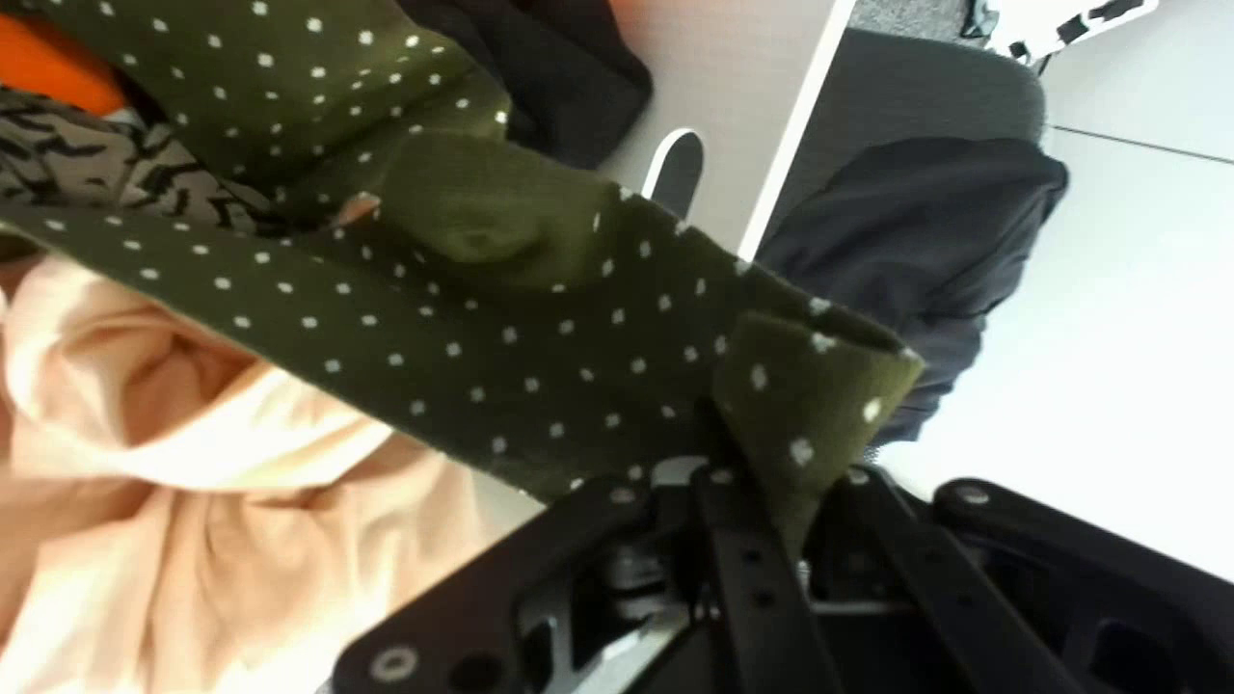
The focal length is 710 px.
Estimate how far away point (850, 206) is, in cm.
37.1
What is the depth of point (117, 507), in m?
0.227
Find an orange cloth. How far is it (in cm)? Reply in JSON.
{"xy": [49, 66], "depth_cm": 21.7}
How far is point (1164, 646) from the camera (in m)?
0.095
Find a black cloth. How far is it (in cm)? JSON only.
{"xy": [906, 244], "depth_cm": 36.2}
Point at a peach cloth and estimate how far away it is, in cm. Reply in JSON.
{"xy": [228, 521], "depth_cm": 24.5}
